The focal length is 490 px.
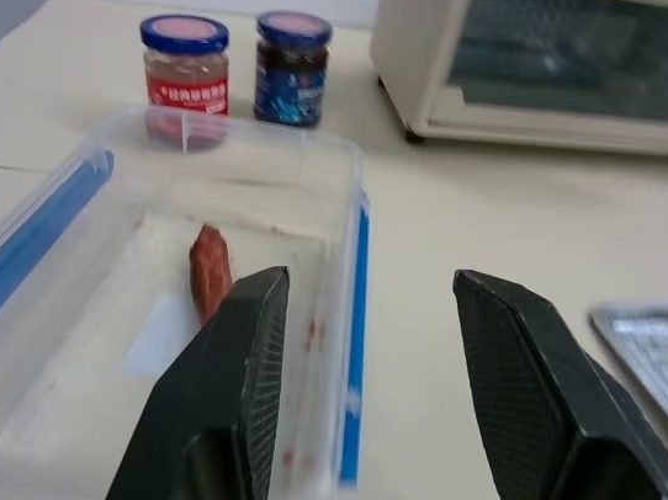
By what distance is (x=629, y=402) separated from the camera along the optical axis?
2.41 inches

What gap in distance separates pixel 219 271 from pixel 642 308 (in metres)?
0.24

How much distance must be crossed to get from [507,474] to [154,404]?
54 mm

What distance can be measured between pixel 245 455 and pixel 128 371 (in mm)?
179

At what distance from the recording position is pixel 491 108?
383 mm

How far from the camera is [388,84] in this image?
445mm

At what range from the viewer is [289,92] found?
14.87 inches

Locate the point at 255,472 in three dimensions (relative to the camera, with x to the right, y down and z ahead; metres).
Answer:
(-0.011, 0.030, 0.066)

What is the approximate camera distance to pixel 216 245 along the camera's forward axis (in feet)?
0.86

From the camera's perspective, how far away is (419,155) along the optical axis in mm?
392

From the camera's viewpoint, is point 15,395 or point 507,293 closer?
point 507,293

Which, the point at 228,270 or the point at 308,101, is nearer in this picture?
the point at 228,270

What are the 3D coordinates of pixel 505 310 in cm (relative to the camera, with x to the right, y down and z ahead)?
(2.7, 1.0, 7.6)

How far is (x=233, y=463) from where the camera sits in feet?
0.20

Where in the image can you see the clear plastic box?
[130, 366]

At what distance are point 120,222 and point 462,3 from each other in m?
0.27

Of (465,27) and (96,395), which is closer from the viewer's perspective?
(96,395)

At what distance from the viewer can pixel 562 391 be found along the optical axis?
0.06 meters
